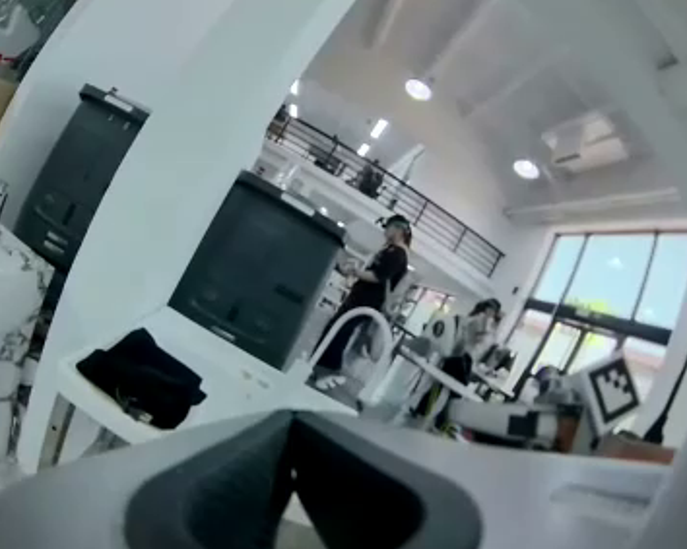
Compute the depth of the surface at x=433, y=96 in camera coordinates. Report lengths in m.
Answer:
5.62 meters
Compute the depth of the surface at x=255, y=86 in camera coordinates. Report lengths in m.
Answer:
0.61 meters
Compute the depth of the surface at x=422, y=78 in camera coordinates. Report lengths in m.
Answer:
5.26 meters
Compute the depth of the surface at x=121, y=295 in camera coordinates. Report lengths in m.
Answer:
0.58 meters
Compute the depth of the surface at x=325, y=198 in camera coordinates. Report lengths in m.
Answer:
5.83 meters
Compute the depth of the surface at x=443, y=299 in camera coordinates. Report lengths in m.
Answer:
6.28 meters
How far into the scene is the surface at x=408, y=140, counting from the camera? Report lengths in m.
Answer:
5.88 meters
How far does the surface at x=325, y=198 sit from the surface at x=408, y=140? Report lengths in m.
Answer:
2.16 meters
